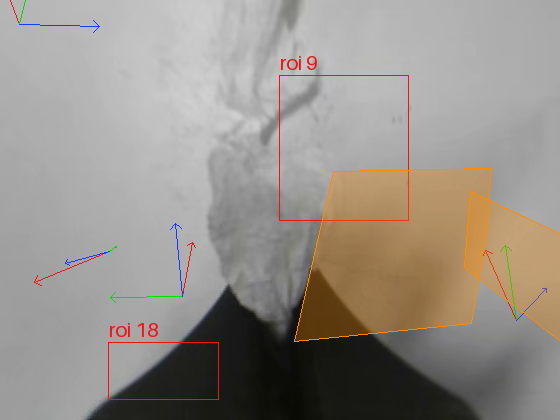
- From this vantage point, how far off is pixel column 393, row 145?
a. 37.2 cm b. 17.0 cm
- b. 17.0 cm
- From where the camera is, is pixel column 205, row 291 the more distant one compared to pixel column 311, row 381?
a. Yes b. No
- a. Yes
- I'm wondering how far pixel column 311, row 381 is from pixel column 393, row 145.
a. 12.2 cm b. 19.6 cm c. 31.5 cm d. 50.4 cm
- a. 12.2 cm
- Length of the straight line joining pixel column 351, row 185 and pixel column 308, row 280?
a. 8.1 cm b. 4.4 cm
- a. 8.1 cm
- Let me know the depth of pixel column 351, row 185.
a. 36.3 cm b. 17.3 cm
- b. 17.3 cm
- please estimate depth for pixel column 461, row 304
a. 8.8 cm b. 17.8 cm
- b. 17.8 cm
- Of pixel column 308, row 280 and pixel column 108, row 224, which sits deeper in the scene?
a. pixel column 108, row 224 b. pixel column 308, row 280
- a. pixel column 108, row 224
